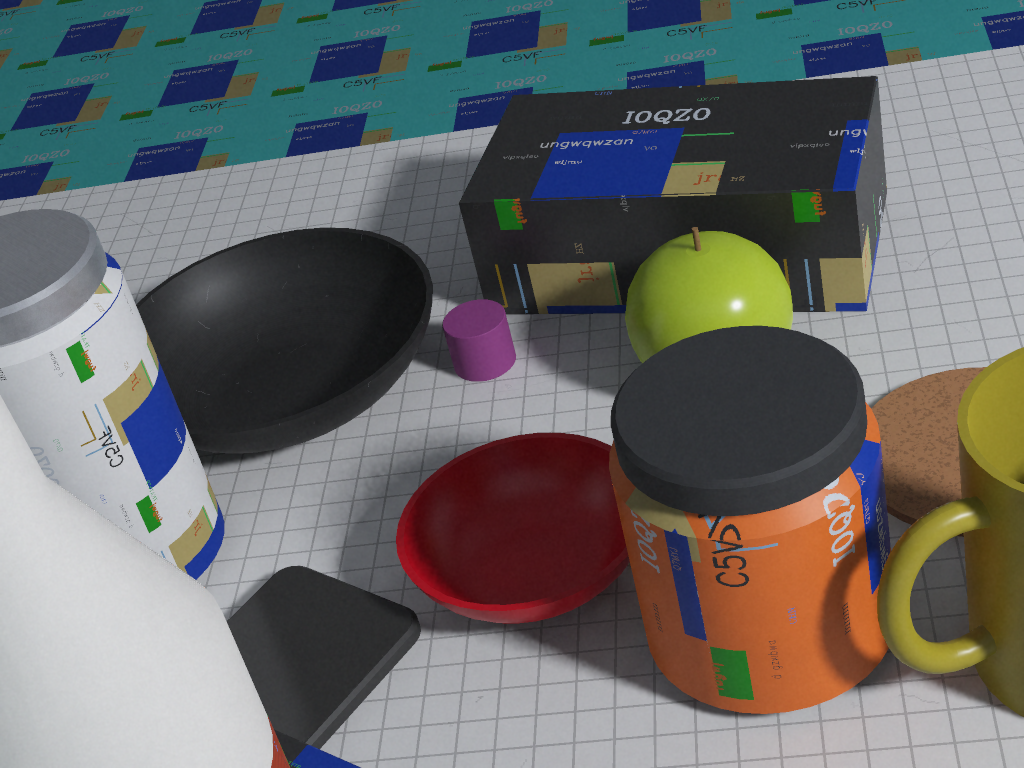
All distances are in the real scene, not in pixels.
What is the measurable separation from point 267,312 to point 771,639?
0.353 m

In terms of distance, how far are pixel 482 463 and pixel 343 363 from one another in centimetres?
13.0

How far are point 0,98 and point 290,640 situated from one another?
8.076 feet

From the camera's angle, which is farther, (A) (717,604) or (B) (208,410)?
(B) (208,410)

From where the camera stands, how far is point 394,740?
59.8cm

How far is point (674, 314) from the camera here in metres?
0.675

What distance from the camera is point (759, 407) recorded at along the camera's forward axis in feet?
1.751

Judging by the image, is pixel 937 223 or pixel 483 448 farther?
pixel 937 223

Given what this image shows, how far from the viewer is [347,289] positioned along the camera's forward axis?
2.639ft

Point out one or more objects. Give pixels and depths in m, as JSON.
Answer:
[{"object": "bowl", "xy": [516, 529], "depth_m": 0.665}, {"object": "jar", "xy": [753, 516], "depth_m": 0.518}]

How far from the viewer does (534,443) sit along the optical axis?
672 mm

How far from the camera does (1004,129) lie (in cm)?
82.7

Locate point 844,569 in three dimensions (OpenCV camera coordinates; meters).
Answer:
(0.105, 0.058, 0.536)

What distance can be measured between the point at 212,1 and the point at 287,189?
7.314 ft

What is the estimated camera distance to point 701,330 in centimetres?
67.2

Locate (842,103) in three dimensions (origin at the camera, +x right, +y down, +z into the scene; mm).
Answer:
(146, -124, 753)

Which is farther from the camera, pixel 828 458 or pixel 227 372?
pixel 227 372

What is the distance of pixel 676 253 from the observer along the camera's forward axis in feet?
2.257
